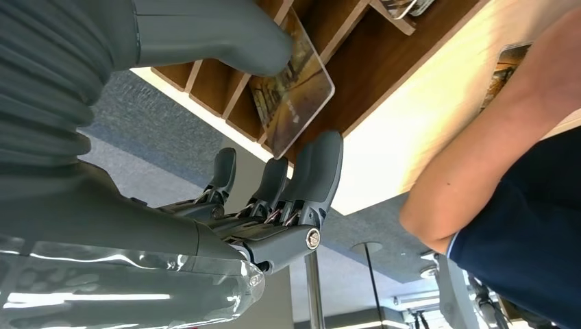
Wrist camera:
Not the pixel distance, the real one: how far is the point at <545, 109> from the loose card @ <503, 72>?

4.8 centimeters.

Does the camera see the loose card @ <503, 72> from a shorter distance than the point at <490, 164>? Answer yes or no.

Yes.

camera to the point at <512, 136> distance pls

29.0 centimeters.

